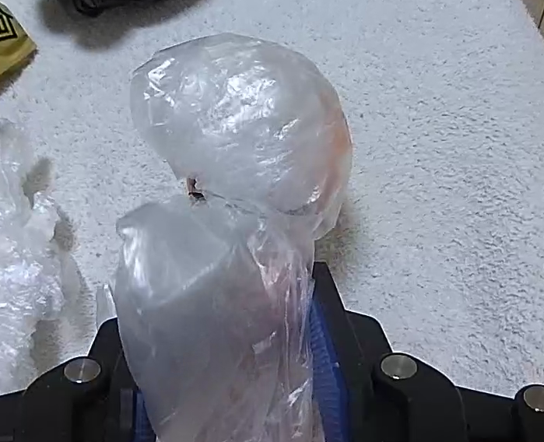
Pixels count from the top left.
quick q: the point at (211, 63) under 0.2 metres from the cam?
yes
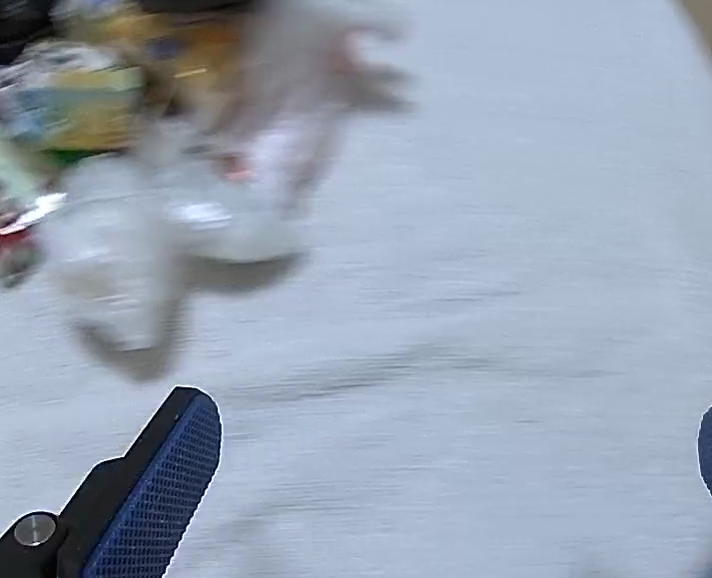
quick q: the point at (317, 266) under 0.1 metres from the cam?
no
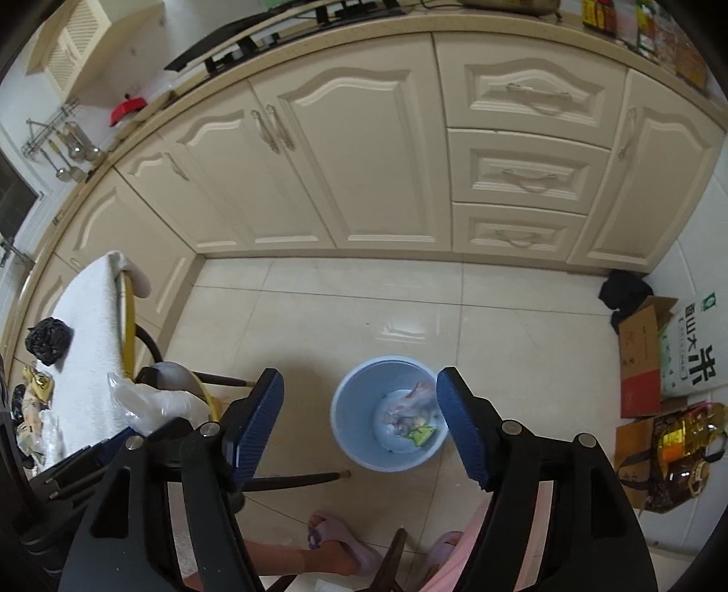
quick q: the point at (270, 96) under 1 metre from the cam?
yes
